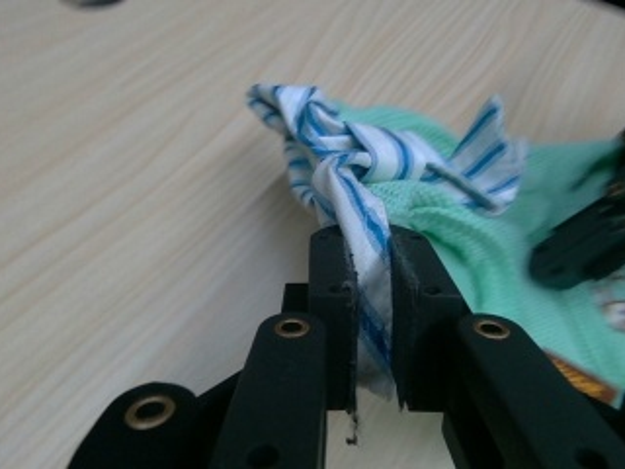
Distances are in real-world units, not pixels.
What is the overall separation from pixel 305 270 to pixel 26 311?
11.5cm

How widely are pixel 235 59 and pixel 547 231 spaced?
207 millimetres

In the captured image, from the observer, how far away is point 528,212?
0.20 metres

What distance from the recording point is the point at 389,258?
10.0 cm

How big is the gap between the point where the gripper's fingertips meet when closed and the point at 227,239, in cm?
9.9

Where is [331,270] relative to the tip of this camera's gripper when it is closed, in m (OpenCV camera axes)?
(-0.010, 0.000, -0.025)

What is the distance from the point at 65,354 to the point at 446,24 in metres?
0.31

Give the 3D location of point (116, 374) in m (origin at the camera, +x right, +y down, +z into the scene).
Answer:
(-0.074, 0.053, 0.163)

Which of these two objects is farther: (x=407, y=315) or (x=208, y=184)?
(x=208, y=184)

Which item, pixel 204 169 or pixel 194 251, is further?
pixel 204 169

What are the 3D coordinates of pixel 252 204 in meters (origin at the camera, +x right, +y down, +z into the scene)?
(-0.029, -0.015, 0.209)

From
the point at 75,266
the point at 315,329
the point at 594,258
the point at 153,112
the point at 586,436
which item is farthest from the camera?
the point at 153,112

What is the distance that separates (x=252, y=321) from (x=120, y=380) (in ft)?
0.18

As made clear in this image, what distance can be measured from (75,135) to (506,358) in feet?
0.78

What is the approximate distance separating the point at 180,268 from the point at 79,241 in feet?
0.16

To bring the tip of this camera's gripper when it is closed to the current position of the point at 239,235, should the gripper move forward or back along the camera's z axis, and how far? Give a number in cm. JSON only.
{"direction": "forward", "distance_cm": 8.6}

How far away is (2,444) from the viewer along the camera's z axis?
0.488 feet

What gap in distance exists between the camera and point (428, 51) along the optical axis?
0.937 ft

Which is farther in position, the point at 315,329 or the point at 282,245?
the point at 282,245

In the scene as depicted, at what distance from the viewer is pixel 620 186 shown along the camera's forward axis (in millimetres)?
163

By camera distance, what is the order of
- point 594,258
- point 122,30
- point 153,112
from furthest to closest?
1. point 122,30
2. point 153,112
3. point 594,258

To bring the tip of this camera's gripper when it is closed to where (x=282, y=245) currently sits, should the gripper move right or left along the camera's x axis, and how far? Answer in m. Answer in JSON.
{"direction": "left", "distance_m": 0.028}

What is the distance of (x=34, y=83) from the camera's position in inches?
9.78

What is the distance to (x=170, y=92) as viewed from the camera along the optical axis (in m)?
0.25

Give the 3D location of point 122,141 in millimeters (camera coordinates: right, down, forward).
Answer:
(-100, -49, 226)

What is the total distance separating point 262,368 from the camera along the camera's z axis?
63 mm

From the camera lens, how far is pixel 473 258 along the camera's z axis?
0.18m
